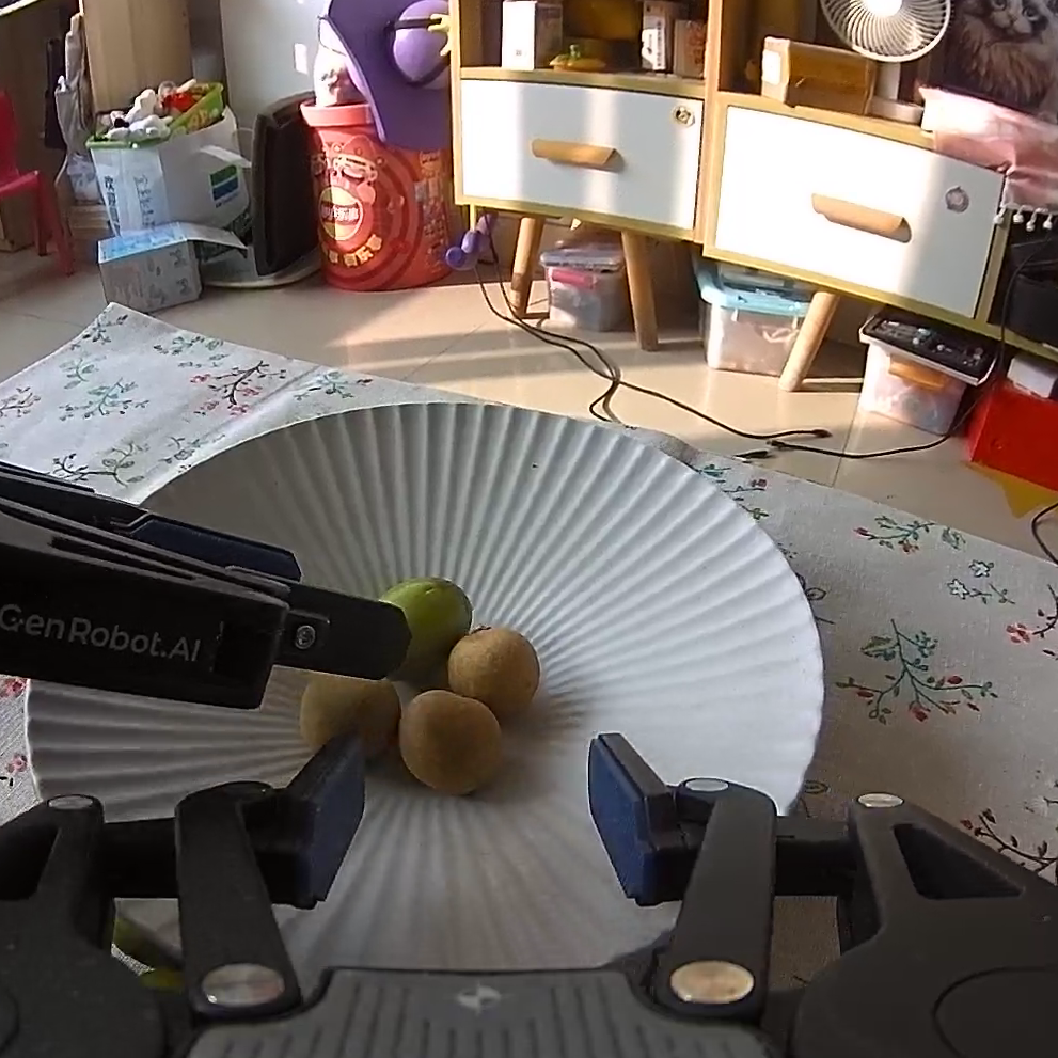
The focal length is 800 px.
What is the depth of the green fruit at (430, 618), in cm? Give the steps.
True span ~ 2.4 cm
Edge pixels: (420, 578), (442, 663)
Span in the image = sqrt((442 - 420)**2 + (663 - 578)**2) = 88 px
Distance from the camera = focal length * true span / span in the image = 800 * 2.4 / 88 = 21.8 cm
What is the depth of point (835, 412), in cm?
98.8
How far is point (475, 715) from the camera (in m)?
0.191
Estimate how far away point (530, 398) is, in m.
1.013
